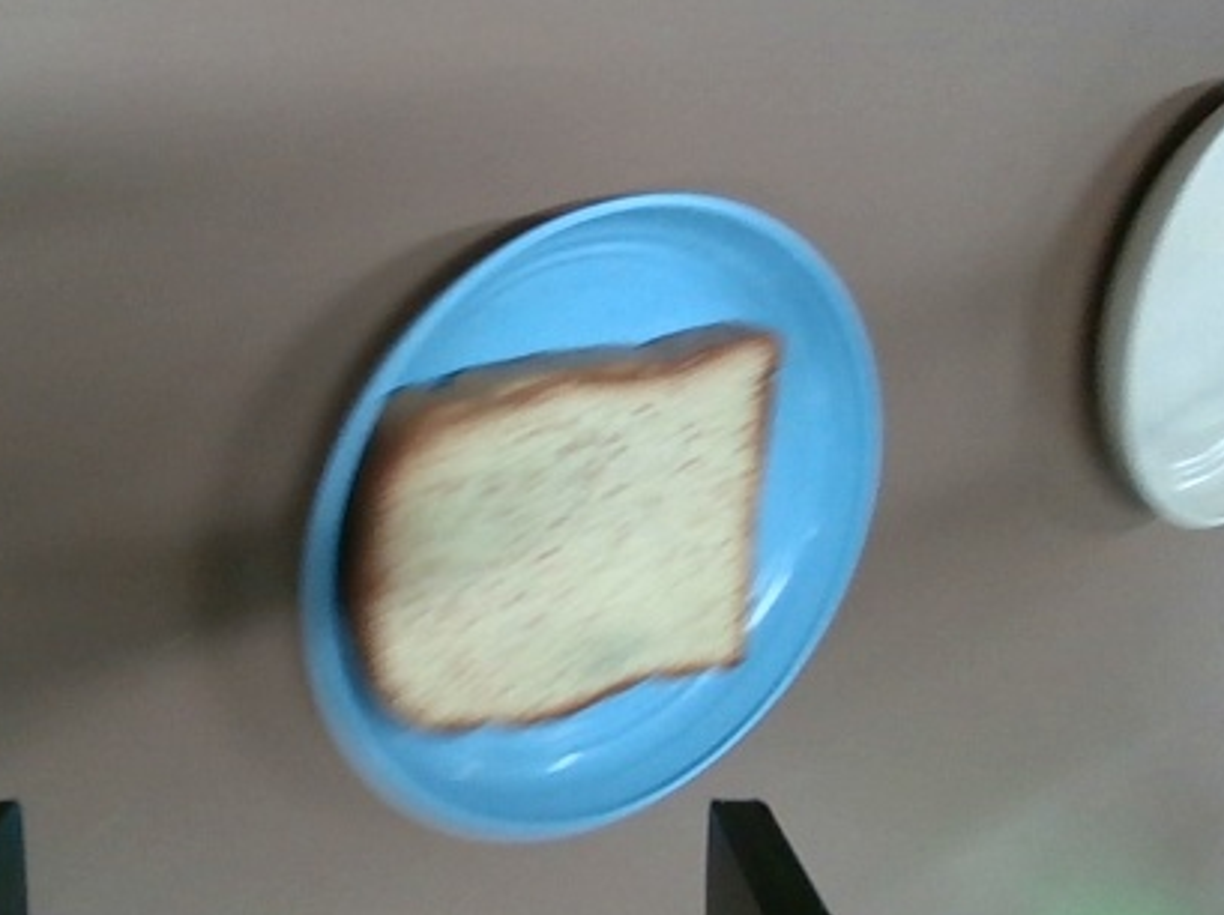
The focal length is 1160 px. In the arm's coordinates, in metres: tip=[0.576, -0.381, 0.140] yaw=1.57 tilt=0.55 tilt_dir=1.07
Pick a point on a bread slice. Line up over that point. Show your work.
Bread slice: at (573, 530)
Going straight down, the gripper lands at: (120, 468)
Error right in the picture ≈ 0.120 m
Error up in the picture ≈ -0.038 m
Picture right, in the arm's axes = (cos(yaw), sin(yaw)) = (cos(1.57), sin(1.57)) = (0.001, 1.000)
Picture up, in the arm's axes = (-sin(yaw), cos(yaw)) = (-1.000, 0.001)
Move = error right * picture right + error up * picture up = 0.120 * (0.001, 1.000) + (-0.038) * (-1.000, 0.001) = (0.038, 0.120) m
Target = tip + move = (0.576, -0.381) + (0.038, 0.120) = (0.614, -0.261) m
Distance to move = sqrt(0.038^2 + 0.120^2) = 0.126 m
Lined up before moving (within 0.02 m)? 0.126 >= 0.02, so no
